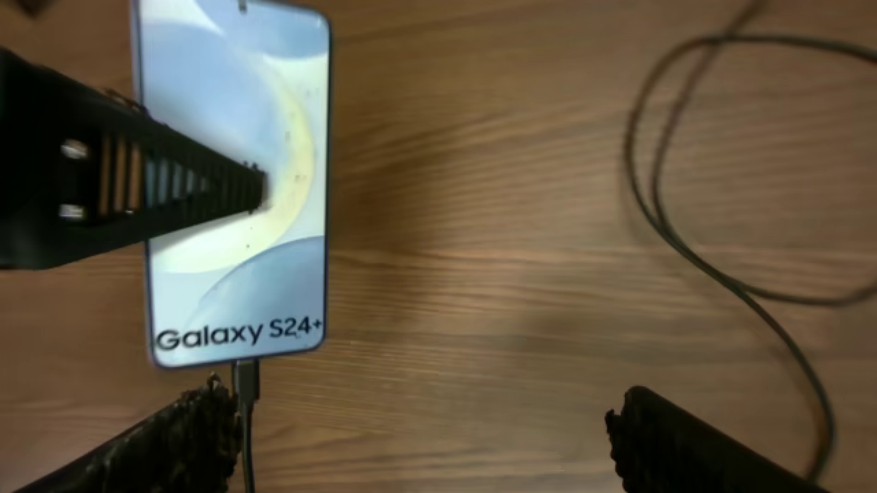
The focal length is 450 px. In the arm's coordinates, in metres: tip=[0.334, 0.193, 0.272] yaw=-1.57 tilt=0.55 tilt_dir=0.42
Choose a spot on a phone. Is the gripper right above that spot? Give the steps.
Phone: pixel (233, 55)
Spot straight below the gripper: (519, 310)
Error right in the image: about -0.096 m
Error up in the image: about 0.115 m
Image right, in the arm's axes = (cos(yaw), sin(yaw)) = (cos(-1.57), sin(-1.57)) = (0.001, -1.000)
Image up, in the arm's axes = (-sin(yaw), cos(yaw)) = (1.000, 0.001)
Move = error right * image right + error up * image up = -0.096 * (0.001, -1.000) + 0.115 * (1.000, 0.001) = (0.115, 0.096) m
Goal = tip + move = (0.334, 0.193) + (0.115, 0.096) = (0.449, 0.289) m
Distance to move = sqrt(0.115^2 + 0.096^2) = 0.150 m
Lined up (within 0.02 m)? 0.150 >= 0.02, so no
